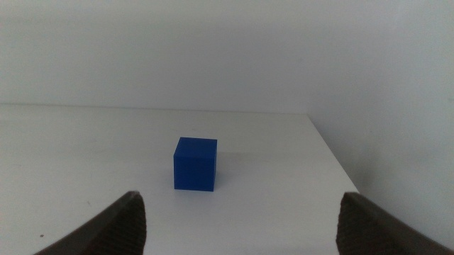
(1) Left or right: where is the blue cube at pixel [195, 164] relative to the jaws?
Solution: left
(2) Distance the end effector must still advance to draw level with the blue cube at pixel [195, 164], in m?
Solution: 0.255
